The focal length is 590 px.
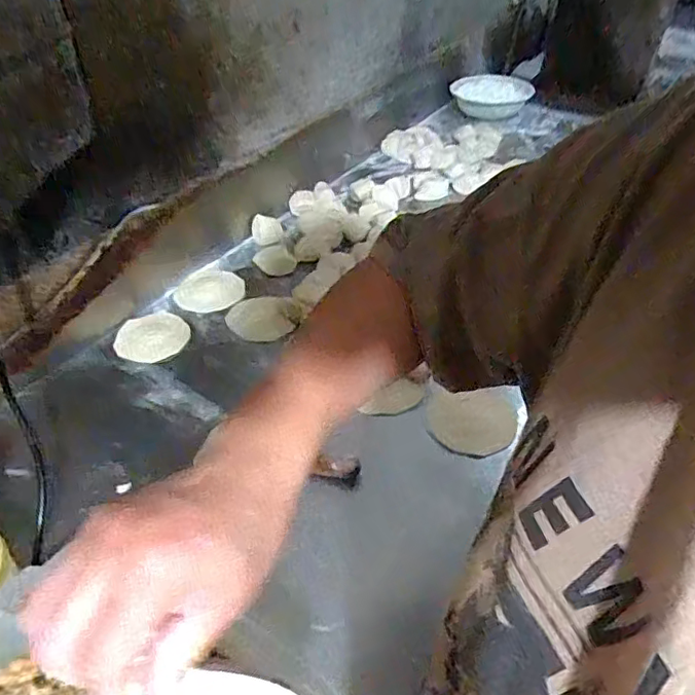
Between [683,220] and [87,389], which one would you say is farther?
[87,389]

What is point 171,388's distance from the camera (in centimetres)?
84.0

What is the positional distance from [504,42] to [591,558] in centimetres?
196.4

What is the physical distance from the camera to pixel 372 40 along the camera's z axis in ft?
4.421

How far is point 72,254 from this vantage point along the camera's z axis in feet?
2.745

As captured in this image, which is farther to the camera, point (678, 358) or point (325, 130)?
point (325, 130)

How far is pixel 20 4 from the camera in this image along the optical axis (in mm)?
482

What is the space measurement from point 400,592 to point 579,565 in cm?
50.0

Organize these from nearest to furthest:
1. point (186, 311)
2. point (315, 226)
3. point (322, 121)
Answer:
point (186, 311) < point (315, 226) < point (322, 121)

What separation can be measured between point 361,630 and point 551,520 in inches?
19.56

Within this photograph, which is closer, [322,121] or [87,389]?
[87,389]

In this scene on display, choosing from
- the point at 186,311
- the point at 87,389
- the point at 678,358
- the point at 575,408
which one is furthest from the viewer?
the point at 186,311

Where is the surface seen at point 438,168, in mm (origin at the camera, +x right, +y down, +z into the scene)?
(207, -408, 1332)

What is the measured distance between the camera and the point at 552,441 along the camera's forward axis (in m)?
0.259

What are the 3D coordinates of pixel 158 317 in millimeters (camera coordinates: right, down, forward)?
(-310, -50, 963)

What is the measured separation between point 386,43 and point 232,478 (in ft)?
4.483

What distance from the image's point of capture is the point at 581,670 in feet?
0.721

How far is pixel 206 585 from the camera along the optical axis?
9.18 inches

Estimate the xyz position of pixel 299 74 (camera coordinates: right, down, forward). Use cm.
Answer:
(-9.3, -52.8, 113.4)

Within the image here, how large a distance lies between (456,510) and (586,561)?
0.503 metres

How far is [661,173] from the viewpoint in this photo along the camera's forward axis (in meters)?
0.249

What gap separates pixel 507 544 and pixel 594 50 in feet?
5.962

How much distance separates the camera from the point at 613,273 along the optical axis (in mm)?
267
